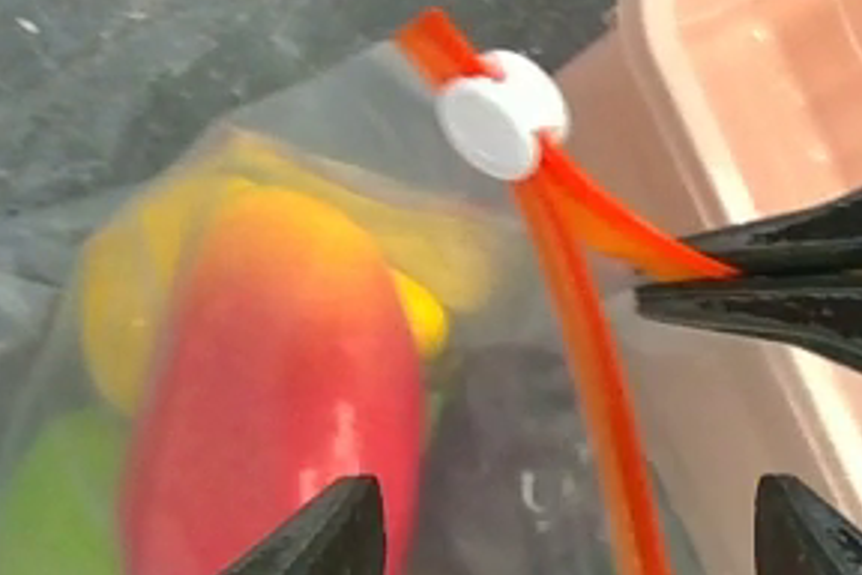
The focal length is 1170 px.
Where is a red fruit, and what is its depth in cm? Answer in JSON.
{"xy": [285, 384], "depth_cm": 23.0}
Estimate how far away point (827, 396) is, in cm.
34.5
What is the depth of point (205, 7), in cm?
41.1
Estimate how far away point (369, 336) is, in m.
0.242
